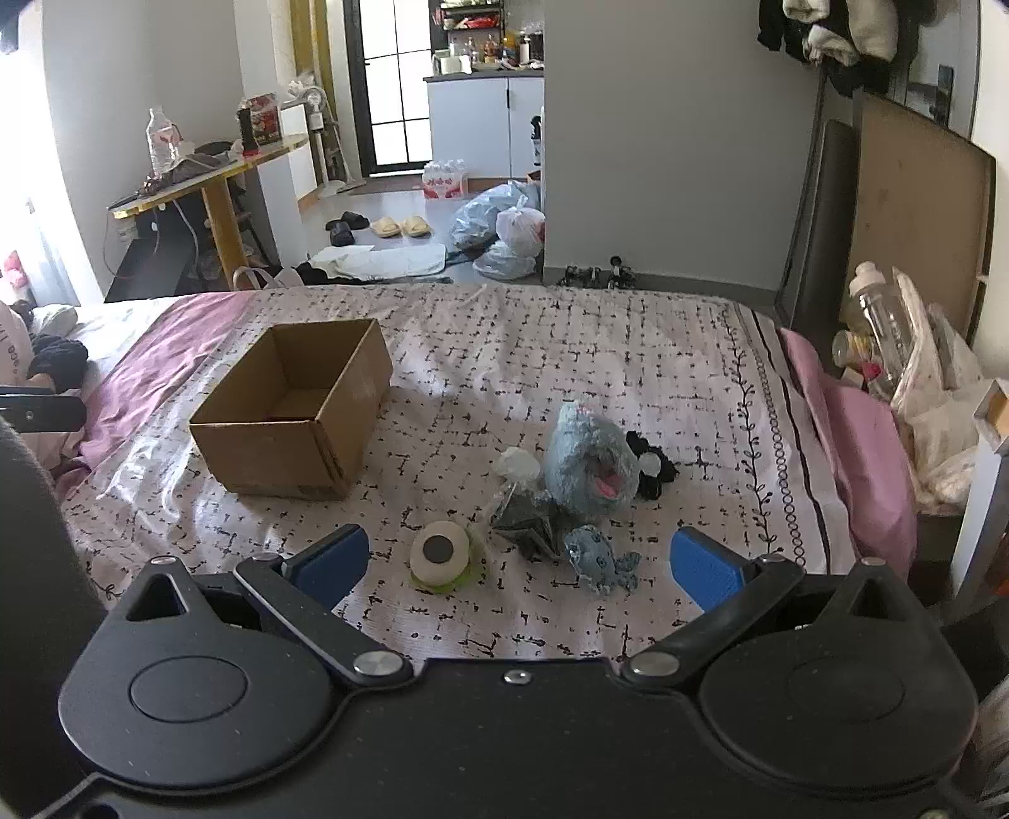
1. Can the hand, opened 7 in, get around the blue plush seen at [590, 465]? (Y/N)
Y
2. camera to the box seen at [306, 450] distance pls
[inches] Roughly is fine.
15 in.
3. What's the camera depth reading for the blue plush seen at [590, 465], in inches? Roughly is fine.
16 in from the camera.
